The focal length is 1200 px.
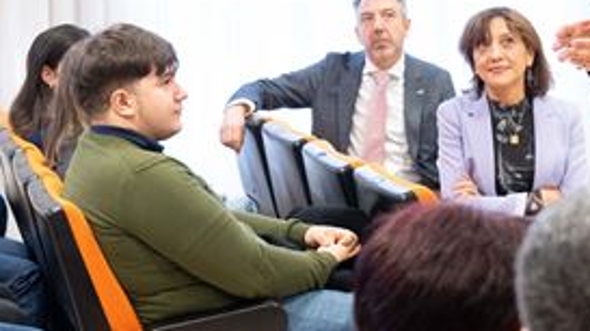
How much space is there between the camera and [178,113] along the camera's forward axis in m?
2.59

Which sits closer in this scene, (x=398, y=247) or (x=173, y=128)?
(x=398, y=247)

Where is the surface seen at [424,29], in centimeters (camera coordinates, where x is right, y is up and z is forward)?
(53, 56, 491)

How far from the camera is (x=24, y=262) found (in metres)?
3.26

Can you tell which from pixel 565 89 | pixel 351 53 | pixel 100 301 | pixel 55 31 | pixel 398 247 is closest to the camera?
pixel 398 247

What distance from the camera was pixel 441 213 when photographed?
4.43 feet

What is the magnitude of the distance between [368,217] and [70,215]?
901 mm

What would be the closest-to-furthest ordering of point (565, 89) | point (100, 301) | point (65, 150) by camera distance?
point (100, 301), point (65, 150), point (565, 89)

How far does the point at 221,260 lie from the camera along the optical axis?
236cm

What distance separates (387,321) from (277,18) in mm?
3537

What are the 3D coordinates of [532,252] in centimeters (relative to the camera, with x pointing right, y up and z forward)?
(18, -7, 93)

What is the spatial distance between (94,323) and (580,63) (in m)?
1.04

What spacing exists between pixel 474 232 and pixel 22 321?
181 centimetres

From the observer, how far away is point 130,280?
7.83 feet

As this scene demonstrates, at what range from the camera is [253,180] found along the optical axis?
3.98 meters

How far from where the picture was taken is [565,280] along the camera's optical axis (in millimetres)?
894

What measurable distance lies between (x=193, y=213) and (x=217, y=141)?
2.36 meters

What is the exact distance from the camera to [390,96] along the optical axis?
4071 millimetres

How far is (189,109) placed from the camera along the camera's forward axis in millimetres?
4660

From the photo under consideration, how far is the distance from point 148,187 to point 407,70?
188 cm

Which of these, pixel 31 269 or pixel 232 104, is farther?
pixel 232 104

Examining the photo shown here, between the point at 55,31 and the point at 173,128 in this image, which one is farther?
the point at 55,31

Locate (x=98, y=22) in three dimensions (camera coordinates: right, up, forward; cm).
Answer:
(-75, 54, 453)
